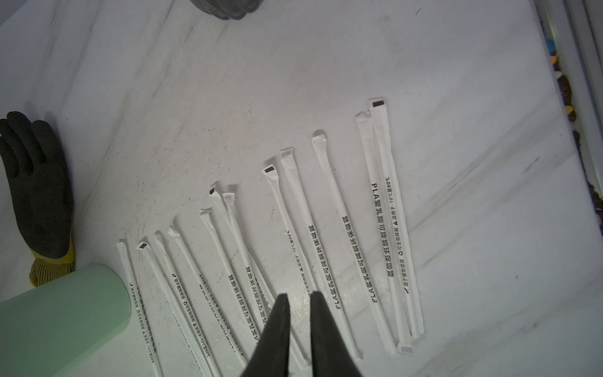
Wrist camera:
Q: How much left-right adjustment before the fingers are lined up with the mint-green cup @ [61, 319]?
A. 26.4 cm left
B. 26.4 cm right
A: A
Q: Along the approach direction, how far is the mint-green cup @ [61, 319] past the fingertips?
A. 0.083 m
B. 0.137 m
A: A
